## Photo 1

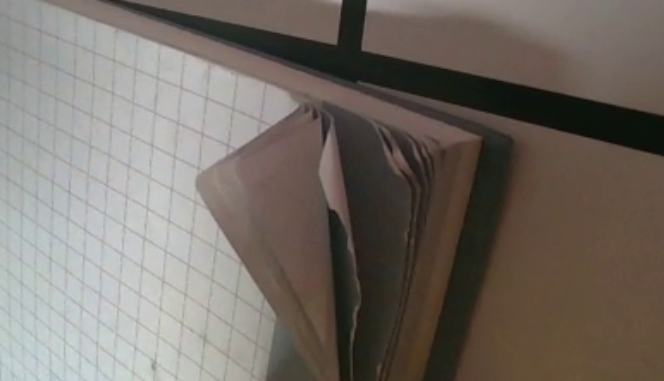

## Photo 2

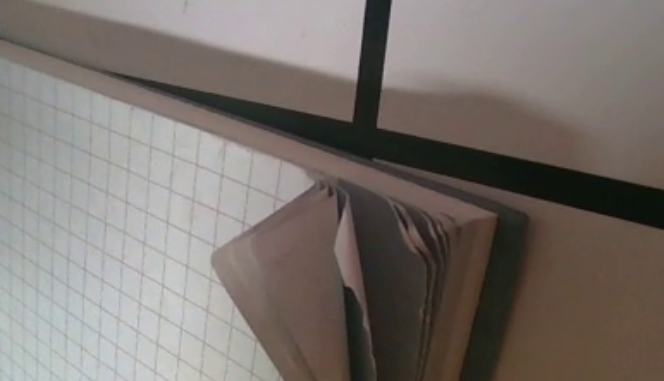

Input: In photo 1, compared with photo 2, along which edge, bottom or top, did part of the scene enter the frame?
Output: Bottom
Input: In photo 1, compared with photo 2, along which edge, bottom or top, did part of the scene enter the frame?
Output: Bottom
